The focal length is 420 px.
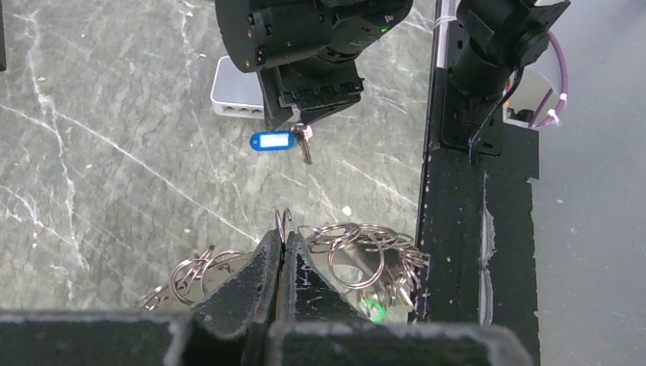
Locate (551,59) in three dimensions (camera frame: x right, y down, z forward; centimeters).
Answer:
(29.5, -16.0, 55.1)

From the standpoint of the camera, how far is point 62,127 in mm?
443

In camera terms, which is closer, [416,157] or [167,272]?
[167,272]

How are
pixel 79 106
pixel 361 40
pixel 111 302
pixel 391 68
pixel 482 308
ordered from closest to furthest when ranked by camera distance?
1. pixel 361 40
2. pixel 111 302
3. pixel 482 308
4. pixel 79 106
5. pixel 391 68

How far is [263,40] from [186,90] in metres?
0.282

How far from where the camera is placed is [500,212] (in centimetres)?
44.0

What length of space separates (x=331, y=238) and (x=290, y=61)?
0.204m

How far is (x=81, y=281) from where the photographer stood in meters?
0.371

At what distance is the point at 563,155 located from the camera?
48.2cm

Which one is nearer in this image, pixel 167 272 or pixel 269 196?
pixel 167 272

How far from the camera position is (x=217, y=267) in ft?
1.270

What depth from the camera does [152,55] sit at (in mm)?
500

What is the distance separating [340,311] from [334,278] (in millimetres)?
319

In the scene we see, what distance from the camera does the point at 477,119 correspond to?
47.9 cm

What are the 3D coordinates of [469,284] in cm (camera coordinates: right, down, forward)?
(14.0, 9.8, 40.3)

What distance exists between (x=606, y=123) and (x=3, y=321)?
1.988 ft

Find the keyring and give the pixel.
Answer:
(348, 245)

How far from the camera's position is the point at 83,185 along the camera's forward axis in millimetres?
415
